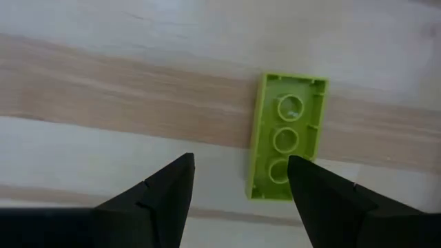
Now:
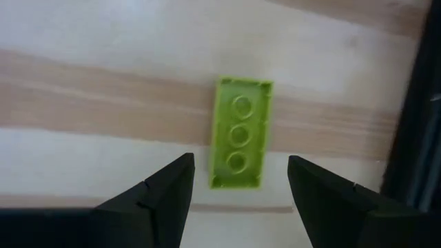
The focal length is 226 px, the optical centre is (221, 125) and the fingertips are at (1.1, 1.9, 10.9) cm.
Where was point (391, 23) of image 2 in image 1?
out of view
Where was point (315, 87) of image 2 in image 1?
[376, 85]
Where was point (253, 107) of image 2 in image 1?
[302, 107]
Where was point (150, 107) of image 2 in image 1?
[189, 104]
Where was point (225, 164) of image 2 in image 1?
[267, 172]
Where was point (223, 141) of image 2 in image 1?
[266, 145]
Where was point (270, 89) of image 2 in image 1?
[323, 88]
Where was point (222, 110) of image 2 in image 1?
[266, 110]
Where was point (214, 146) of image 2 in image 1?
[256, 150]
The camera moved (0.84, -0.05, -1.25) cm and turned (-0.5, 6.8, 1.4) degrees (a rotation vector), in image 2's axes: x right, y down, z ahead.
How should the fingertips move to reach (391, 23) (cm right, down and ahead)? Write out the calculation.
Match in image 1: out of view, so can't triangulate
Depth by eye ≈ 14.9 cm
Right of the camera = (x - centre x) · depth / focal length = (391 - 221) · 14.9 / 226 = 11.2 cm
Down from the camera = (y - centre y) · depth / focal length = (23 - 125) · 14.9 / 226 = -6.7 cm
From the fingertips = (right, down, depth) - fingertips = (11.2, -6.7, 14.9) - (1.1, 1.9, 10.9) = (10.1, -8.6, 4.0) cm
Would the fingertips close on that exact spot? no
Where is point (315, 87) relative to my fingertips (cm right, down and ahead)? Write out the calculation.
Match in image 1: (376, 85)
Lens distortion: small
Corrected for the turn = (376, 85) rotated by (0.5, -6.8, -1.4) degrees = (339, 83)
Shift in x = 339 - 315 = 24 px
Pixels from centre = 339 - 221 = 118 px
Depth = (focal length · move right - pixels from centre · move ahead) / shift = (226 · 0.84 - 118 · (-1.25)) / 24 = (189.84 - (-147.5)) / 24 = 337.34 / 24 = 14.1 cm
Right of the camera = (x - centre x) · depth / focal length = (315 - 221) · 14.1 / 226 = 5.9 cm
Down from the camera = (y - centre y) · depth / focal length = (87 - 125) · 14.1 / 226 = -2.4 cm
From the fingertips = (right, down, depth) - fingertips = (5.9, -2.4, 14.1) - (1.1, 1.9, 10.9) = (4.8, -4.3, 3.2) cm
Would the fingertips close on that exact spot? no
